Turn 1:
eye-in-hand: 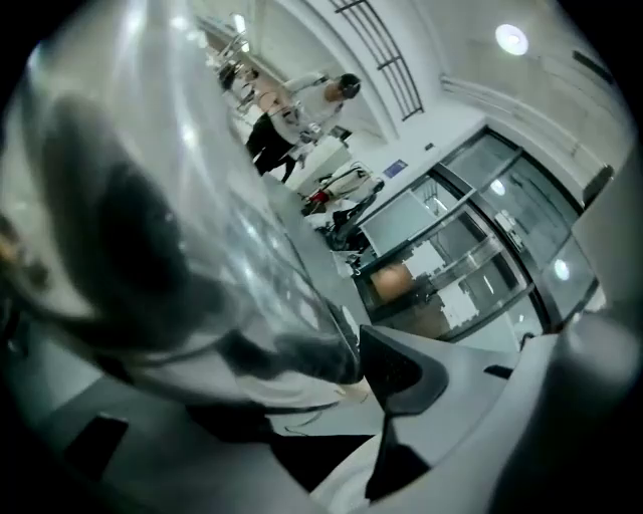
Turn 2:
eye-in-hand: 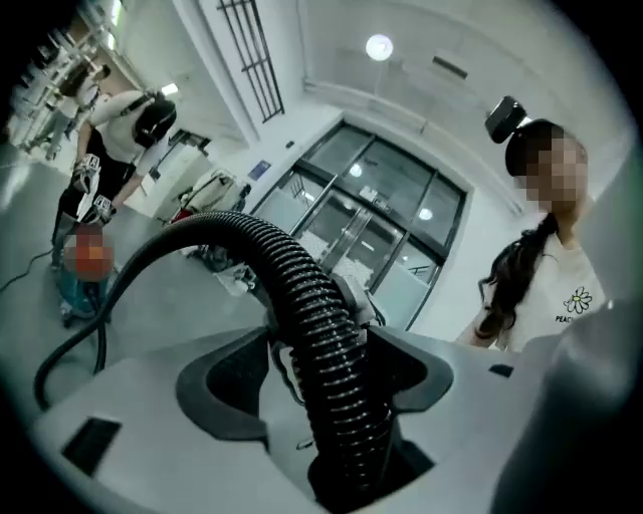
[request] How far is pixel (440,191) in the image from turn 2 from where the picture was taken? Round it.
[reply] around 9 ft
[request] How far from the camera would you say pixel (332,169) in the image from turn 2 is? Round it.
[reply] around 10 ft
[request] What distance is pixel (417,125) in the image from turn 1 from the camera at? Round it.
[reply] around 8 ft
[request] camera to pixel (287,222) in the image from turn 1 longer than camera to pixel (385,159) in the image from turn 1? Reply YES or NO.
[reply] NO
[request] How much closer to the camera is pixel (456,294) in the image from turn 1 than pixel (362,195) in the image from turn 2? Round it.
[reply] 3 ft
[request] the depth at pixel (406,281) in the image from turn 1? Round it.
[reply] around 7 ft
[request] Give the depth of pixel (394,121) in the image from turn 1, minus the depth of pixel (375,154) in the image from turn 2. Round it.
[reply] -2 ft
